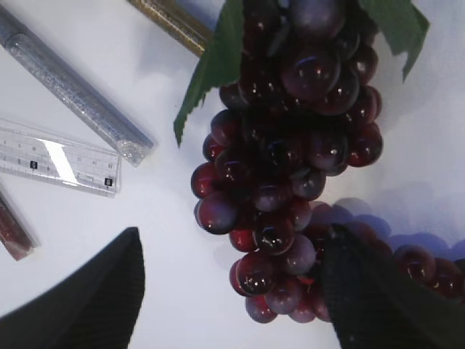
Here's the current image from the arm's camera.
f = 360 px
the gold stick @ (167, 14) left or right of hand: left
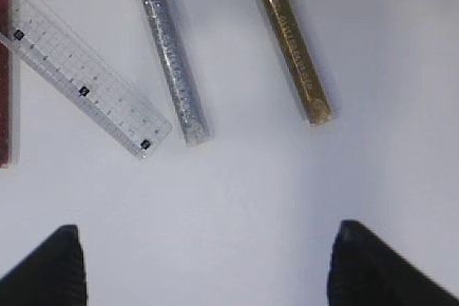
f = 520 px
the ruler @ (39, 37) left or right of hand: left
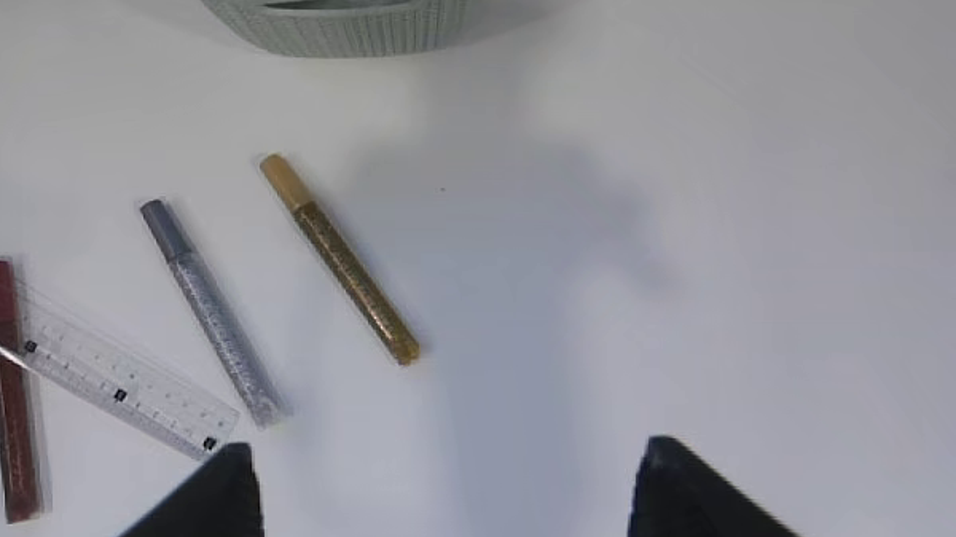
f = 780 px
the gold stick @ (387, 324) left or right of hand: left
